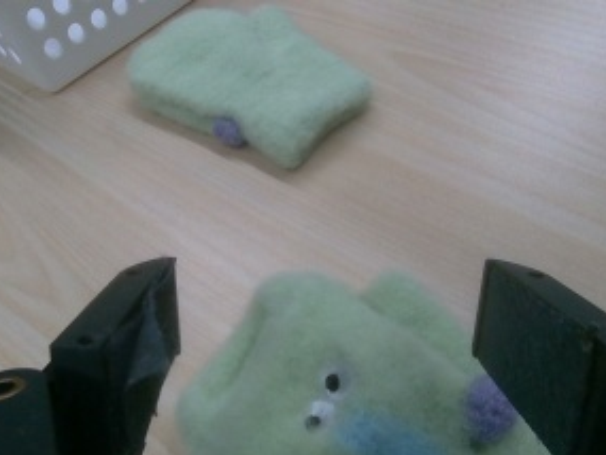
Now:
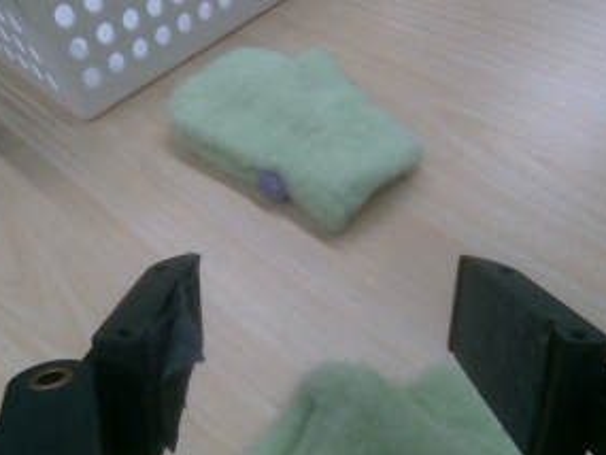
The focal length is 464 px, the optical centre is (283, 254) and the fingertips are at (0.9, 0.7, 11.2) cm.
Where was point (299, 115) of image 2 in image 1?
[251, 62]
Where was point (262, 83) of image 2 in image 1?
[215, 38]
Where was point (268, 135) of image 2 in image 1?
[222, 83]
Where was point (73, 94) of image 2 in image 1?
[37, 66]
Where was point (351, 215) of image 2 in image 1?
[305, 151]
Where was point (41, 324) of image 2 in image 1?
[12, 275]
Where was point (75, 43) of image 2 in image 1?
[32, 14]
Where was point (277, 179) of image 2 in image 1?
[232, 124]
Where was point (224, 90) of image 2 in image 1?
[179, 47]
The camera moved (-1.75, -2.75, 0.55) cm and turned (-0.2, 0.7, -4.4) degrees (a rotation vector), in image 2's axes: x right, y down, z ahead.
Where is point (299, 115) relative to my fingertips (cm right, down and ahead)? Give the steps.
Same point in image 1: (251, 62)
Lens distortion: small
Corrected for the turn = (251, 62) rotated by (0.2, -0.7, 4.4) degrees = (260, 58)
Shift in y = 58 - 115 = -57 px
Pixels from centre = 58 - 254 = -196 px
Depth = (focal length * move down - pixels from centre * move ahead) / shift = (464 * (-2.75) - (-196) * 0.55) / (-57) = (-1276 - (-107.8)) / (-57) = -1168.2 / (-57) = 20.5 cm
Right of the camera = (x - centre x) * depth / focal length = (299 - 283) * 20.5 / 464 = 0.7 cm
Down from the camera = (y - centre y) * depth / focal length = (115 - 254) * 20.5 / 464 = -6.1 cm
Offset = (right, down, depth) - fingertips = (0.7, -6.1, 20.5) - (0.9, 0.7, 11.2) = (-0.2, -6.8, 9.3) cm
If I closed now, would that point be between the fingertips? no
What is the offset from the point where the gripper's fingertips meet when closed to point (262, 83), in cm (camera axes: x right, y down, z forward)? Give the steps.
Same point in image 1: (215, 38)
Lens distortion: small
Corrected for the turn = (215, 38) rotated by (0.2, -0.7, 4.4) degrees = (226, 31)
Shift in y = 31 - 83 = -52 px
Pixels from centre = 31 - 254 = -223 px
Depth = (focal length * move down - pixels from centre * move ahead) / shift = (464 * (-2.75) - (-223) * 0.55) / (-52) = (-1276 - (-122.65)) / (-52) = -1153.35 / (-52) = 22.2 cm
Right of the camera = (x - centre x) * depth / focal length = (262 - 283) * 22.2 / 464 = -1.0 cm
Down from the camera = (y - centre y) * depth / focal length = (83 - 254) * 22.2 / 464 = -8.2 cm
Offset = (right, down, depth) - fingertips = (-1.0, -8.2, 22.2) - (0.9, 0.7, 11.2) = (-1.9, -8.9, 11.0) cm
If I closed now, would that point be between the fingertips? no
